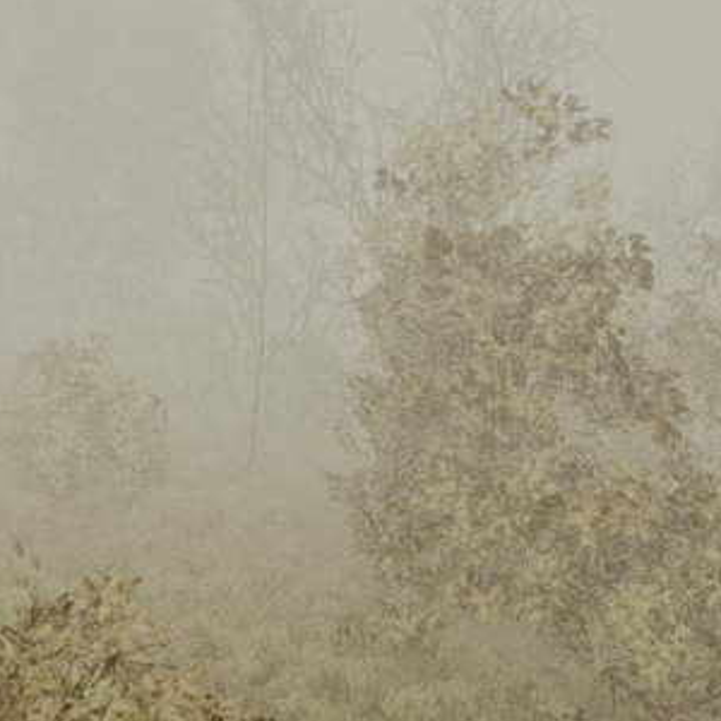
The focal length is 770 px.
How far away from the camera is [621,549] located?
26.0 feet

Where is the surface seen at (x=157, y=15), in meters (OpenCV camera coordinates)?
(-6.36, -10.69, 24.36)

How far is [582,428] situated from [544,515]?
4549 mm

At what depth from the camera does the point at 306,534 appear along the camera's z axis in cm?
1307

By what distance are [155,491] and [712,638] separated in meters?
9.38

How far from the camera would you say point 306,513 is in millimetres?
13317

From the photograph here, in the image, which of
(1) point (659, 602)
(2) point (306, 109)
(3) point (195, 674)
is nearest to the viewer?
(3) point (195, 674)

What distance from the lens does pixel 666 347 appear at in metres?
11.2

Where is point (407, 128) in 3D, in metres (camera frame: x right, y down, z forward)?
(0.45, -2.25, 7.66)

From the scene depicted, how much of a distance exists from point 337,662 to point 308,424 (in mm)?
12125

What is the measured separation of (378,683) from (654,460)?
5.42 m

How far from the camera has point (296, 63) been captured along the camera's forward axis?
36.4 ft

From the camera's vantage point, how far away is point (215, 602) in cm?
1019

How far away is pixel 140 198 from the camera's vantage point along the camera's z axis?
876 inches

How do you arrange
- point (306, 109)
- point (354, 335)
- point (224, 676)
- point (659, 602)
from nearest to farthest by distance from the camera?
point (659, 602) → point (224, 676) → point (306, 109) → point (354, 335)

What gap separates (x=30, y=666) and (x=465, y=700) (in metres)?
5.34

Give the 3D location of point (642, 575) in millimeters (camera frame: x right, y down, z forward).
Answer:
(2992, 2301, 8137)

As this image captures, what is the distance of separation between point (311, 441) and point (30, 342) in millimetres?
14597

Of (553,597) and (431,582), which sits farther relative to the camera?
(431,582)

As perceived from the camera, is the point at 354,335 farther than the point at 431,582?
Yes

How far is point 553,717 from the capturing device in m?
7.80

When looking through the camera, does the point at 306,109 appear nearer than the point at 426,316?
No

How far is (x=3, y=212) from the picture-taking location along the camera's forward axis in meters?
25.9
